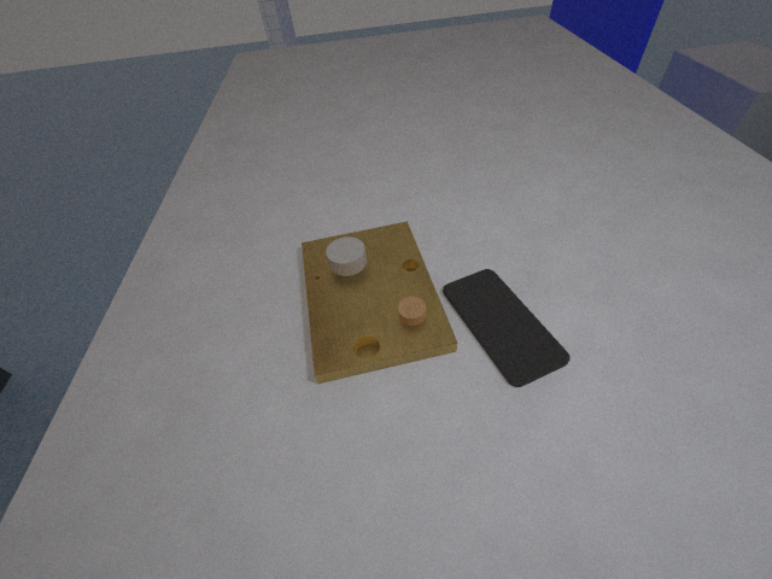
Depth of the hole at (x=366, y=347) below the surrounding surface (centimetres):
1.5
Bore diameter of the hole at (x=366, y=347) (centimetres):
2.8
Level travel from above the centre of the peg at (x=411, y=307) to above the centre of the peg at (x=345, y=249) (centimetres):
11.8
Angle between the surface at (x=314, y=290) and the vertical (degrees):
90
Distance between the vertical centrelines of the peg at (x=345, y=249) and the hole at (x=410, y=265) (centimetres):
8.0
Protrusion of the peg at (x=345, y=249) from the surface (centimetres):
2.2
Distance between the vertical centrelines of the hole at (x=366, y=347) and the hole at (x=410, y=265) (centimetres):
12.8
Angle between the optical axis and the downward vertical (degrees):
41
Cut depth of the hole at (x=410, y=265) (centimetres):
1.6
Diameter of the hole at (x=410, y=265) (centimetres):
2.1
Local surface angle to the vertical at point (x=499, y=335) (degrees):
90
